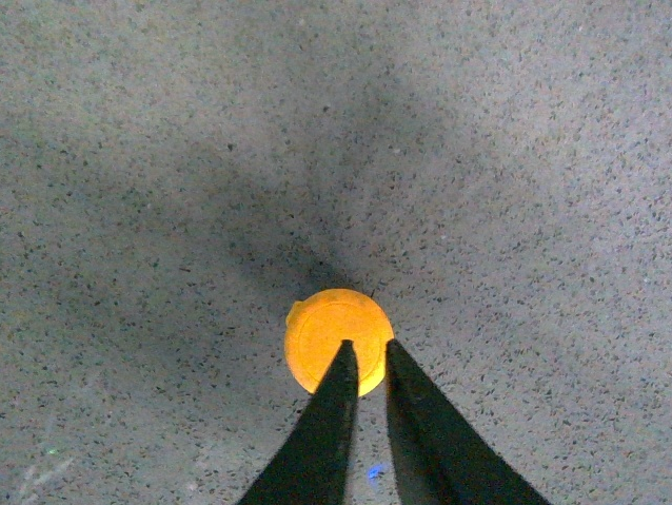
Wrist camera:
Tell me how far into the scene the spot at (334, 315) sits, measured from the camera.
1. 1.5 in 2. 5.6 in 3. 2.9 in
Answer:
2. 5.6 in
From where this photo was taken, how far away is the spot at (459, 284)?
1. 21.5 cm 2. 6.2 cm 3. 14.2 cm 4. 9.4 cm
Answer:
1. 21.5 cm
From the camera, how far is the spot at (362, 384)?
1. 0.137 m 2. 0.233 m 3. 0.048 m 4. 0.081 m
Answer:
1. 0.137 m
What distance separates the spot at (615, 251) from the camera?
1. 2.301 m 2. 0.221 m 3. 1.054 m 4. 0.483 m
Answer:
2. 0.221 m
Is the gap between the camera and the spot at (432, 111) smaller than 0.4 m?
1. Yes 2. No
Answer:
1. Yes
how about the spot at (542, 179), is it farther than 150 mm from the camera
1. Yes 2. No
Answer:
1. Yes
